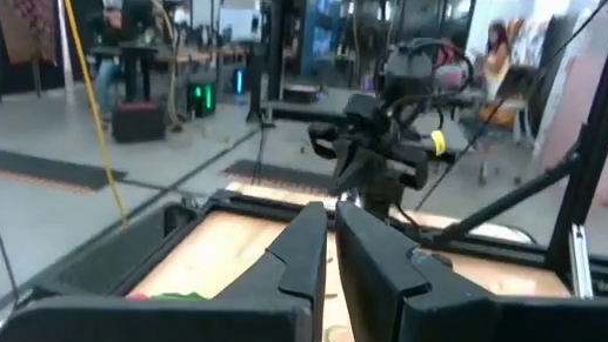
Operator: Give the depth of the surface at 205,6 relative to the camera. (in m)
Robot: 5.195 m
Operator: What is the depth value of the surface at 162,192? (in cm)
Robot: 287.4 cm
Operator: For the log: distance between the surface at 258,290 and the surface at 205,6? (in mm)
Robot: 5798 mm
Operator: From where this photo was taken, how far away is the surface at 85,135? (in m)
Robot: 3.932 m
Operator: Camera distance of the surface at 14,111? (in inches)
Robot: 177.9 in
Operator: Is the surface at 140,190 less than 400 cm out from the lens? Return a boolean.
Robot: True
